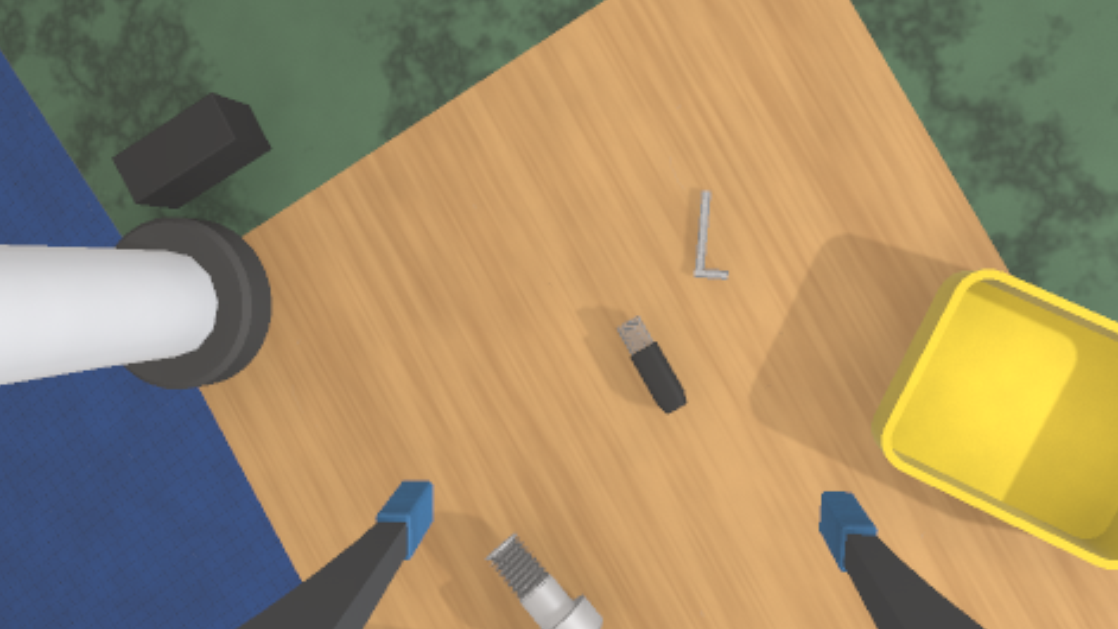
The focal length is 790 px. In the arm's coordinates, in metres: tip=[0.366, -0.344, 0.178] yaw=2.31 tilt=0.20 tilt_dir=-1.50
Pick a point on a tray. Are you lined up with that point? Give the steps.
Tray: pixel (1050, 416)
Going straight down, the gripper lands at: (701, 375)
Error right in the picture ≈ 0.157 m
Error up in the picture ≈ -0.010 m
Picture right, in the arm's axes = (cos(yaw), sin(yaw)) = (cos(2.31), sin(2.31)) = (-0.674, 0.739)
Picture up, in the arm's axes = (-sin(yaw), cos(yaw)) = (-0.739, -0.674)
Move = error right * picture right + error up * picture up = 0.157 * (-0.674, 0.739) + (-0.010) * (-0.739, -0.674) = (-0.098, 0.123) m
Target = tip + move = (0.366, -0.344) + (-0.098, 0.123) = (0.268, -0.221) m
Distance to move = sqrt((-0.098)^2 + 0.123^2) = 0.157 m
Lined up (within 0.02 m)? 0.157 >= 0.02, so no
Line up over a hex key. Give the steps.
Hex key: pixel (703, 243)
Going straight down, the gripper lands at: (701, 375)
Error right in the picture ≈ 0.000 m
Error up in the picture ≈ 0.064 m
Picture right, in the arm's axes = (cos(yaw), sin(yaw)) = (cos(2.31), sin(2.31)) = (-0.674, 0.739)
Picture up, in the arm's axes = (-sin(yaw), cos(yaw)) = (-0.739, -0.674)
Move = error right * picture right + error up * picture up = 0.000 * (-0.674, 0.739) + 0.064 * (-0.739, -0.674) = (-0.047, -0.043) m
Target = tip + move = (0.366, -0.344) + (-0.047, -0.043) = (0.319, -0.387) m
Distance to move = sqrt((-0.047)^2 + (-0.043)^2) = 0.064 m
Lined up already (within 0.02 m)? 0.064 >= 0.02, so no
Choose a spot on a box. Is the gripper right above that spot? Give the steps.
Box: pixel (191, 153)
Going straight down, the gripper lands at: (701, 375)
Error right in the picture ≈ -0.252 m
Error up in the picture ≈ 0.104 m
Picture right, in the arm's axes = (cos(yaw), sin(yaw)) = (cos(2.31), sin(2.31)) = (-0.674, 0.739)
Picture up, in the arm's axes = (-sin(yaw), cos(yaw)) = (-0.739, -0.674)
Move = error right * picture right + error up * picture up = -0.252 * (-0.674, 0.739) + 0.104 * (-0.739, -0.674) = (0.093, -0.256) m
Target = tip + move = (0.366, -0.344) + (0.093, -0.256) = (0.459, -0.600) m
Distance to move = sqrt(0.093^2 + (-0.256)^2) = 0.272 m
Lined up (within 0.02 m)? 0.272 >= 0.02, so no
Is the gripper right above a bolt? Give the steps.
Bolt: pixel (547, 601)
Going straight down, the gripper lands at: (701, 375)
Error right in the picture ≈ -0.069 m
Error up in the picture ≈ -0.108 m
Picture right, in the arm's axes = (cos(yaw), sin(yaw)) = (cos(2.31), sin(2.31)) = (-0.674, 0.739)
Picture up, in the arm's axes = (-sin(yaw), cos(yaw)) = (-0.739, -0.674)
Move = error right * picture right + error up * picture up = -0.069 * (-0.674, 0.739) + (-0.108) * (-0.739, -0.674) = (0.126, 0.022) m
Target = tip + move = (0.366, -0.344) + (0.126, 0.022) = (0.492, -0.322) m
Distance to move = sqrt(0.126^2 + 0.022^2) = 0.128 m
Lined up (within 0.02 m)? 0.128 >= 0.02, so no
